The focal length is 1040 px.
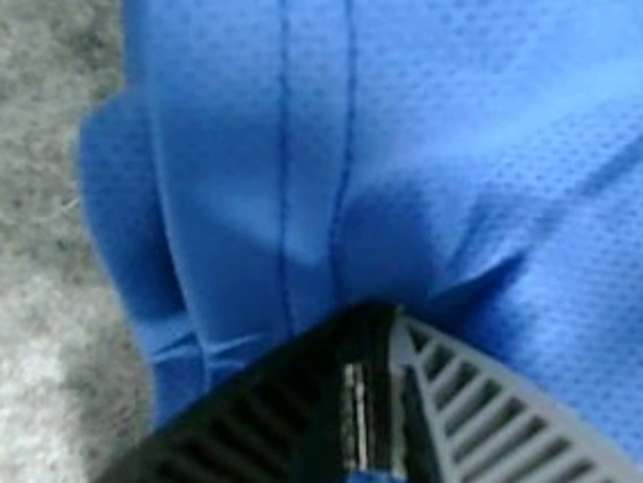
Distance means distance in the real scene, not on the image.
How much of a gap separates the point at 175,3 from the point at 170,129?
0.014m

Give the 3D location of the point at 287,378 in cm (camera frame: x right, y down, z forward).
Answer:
(-0.4, 1.5, 11.2)

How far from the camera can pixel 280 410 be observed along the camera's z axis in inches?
4.28

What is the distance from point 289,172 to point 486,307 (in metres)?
0.029

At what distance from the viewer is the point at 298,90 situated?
11.3 cm

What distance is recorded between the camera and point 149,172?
0.405ft

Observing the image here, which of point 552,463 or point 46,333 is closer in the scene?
point 552,463

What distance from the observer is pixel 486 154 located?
0.118m

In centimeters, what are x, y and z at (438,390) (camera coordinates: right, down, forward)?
(1.2, 1.5, 10.7)

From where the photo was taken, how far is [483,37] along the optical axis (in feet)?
0.377

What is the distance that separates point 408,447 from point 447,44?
4.5cm

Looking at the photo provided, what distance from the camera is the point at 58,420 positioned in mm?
138

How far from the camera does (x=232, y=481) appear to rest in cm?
9.9

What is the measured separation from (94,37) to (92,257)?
2.7cm

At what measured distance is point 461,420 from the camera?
10.5cm

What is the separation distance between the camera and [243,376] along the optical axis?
11.0 centimetres

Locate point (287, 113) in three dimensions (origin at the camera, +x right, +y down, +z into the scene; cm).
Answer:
(-0.4, -1.4, 11.4)

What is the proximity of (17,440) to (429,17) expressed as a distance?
75 mm
